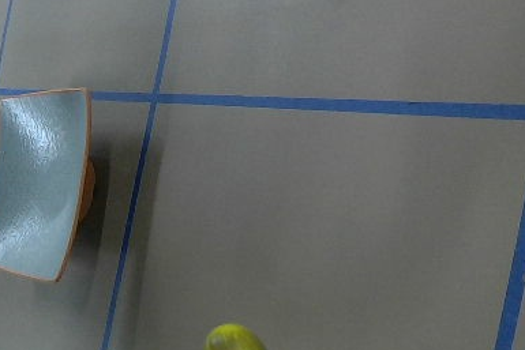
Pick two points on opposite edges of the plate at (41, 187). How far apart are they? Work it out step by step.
True size ≈ 21.2 cm
Edges: (25, 275), (55, 89)
Size in pixels = √((55 − 25)² + (275 − 89)²) = 188 px
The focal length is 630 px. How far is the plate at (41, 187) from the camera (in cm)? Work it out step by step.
Distance = focal length × true size / size in pixels = 630 × 21.2 / 188 = 71.0 cm
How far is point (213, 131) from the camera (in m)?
0.603
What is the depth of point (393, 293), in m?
0.447
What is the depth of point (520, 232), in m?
0.392
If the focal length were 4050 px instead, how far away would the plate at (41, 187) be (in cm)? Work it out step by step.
Distance = focal length × true size / size in pixels = 4050 × 21.2 / 188 = 456.7 cm
